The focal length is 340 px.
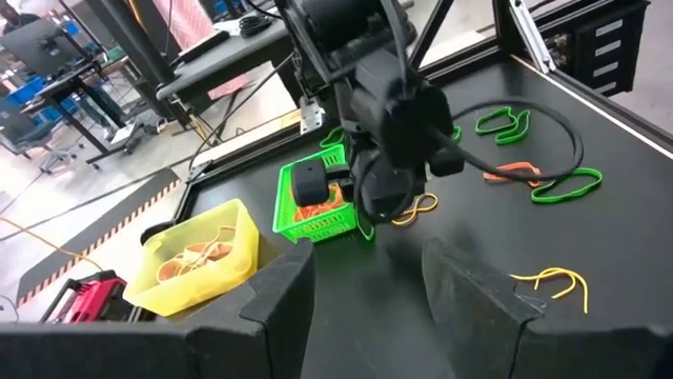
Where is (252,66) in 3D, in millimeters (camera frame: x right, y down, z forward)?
(-257, -373, 1008)

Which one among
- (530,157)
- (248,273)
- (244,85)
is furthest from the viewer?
(244,85)

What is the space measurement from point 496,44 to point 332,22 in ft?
1.751

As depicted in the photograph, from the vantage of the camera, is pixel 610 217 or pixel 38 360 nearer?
pixel 38 360

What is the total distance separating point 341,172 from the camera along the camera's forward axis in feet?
1.226

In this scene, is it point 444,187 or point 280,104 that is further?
point 280,104

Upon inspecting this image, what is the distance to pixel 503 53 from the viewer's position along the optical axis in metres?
0.651

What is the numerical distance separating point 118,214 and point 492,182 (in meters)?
3.384

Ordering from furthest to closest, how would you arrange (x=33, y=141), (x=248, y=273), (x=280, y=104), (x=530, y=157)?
1. (x=33, y=141)
2. (x=280, y=104)
3. (x=248, y=273)
4. (x=530, y=157)

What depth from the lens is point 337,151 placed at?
559mm

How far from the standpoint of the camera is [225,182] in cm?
74.2

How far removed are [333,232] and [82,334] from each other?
0.448 metres

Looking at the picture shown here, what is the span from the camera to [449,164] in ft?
1.157

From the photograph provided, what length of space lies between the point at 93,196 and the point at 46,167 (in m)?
2.184

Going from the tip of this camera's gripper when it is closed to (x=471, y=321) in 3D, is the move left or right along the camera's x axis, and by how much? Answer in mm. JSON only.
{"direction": "right", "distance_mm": 19}

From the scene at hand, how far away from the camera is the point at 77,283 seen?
1555 mm

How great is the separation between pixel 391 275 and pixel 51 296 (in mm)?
3050

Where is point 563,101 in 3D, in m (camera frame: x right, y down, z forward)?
(0.329, -0.134, 0.498)

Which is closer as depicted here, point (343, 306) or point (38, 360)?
point (38, 360)

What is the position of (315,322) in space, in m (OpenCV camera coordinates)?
(-0.028, 0.153, 0.400)

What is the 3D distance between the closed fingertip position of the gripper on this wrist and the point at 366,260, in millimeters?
334

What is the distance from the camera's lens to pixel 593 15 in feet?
2.047

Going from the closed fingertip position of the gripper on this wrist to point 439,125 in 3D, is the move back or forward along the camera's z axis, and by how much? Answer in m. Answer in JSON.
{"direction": "forward", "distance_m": 0.145}

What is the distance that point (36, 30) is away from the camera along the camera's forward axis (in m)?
3.450

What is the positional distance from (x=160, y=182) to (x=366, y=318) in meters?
3.264

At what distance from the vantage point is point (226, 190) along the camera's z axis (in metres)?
0.717

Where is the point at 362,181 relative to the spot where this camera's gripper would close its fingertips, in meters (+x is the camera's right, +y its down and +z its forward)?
(0.011, -0.030, 0.216)
